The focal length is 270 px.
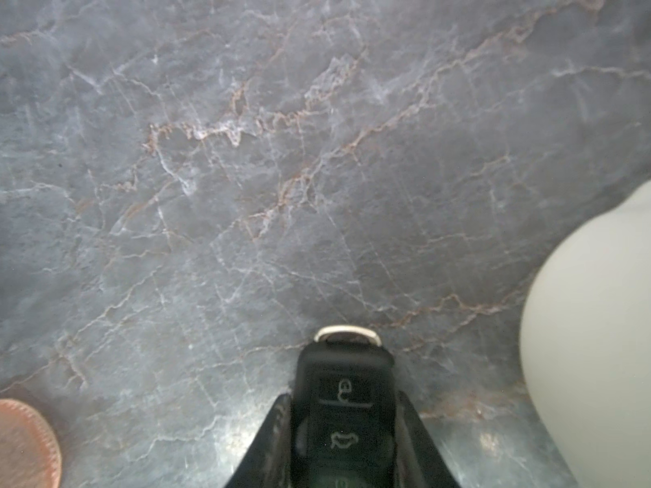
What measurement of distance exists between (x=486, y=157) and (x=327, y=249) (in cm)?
6.2

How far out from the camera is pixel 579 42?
83 mm

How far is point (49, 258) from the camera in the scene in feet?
0.387

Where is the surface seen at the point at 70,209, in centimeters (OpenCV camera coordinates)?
(-10.2, -1.3, 11.6)

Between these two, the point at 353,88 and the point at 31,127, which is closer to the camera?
the point at 353,88

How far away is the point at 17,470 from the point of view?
0.106 meters

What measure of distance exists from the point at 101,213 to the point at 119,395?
68 mm

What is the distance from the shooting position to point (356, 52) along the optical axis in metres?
0.095

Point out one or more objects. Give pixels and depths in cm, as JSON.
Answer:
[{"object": "black car key", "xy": [346, 405], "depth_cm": 7.9}]

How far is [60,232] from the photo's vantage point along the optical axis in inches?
4.60

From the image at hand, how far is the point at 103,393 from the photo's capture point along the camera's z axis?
0.382 ft

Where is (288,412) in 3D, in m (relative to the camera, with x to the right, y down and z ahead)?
(-0.011, 0.047, 0.084)

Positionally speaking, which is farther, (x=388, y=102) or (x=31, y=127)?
(x=31, y=127)

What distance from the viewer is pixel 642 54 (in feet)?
0.262

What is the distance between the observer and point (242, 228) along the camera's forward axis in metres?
0.104

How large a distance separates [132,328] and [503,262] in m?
0.141

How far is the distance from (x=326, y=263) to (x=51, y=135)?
121mm
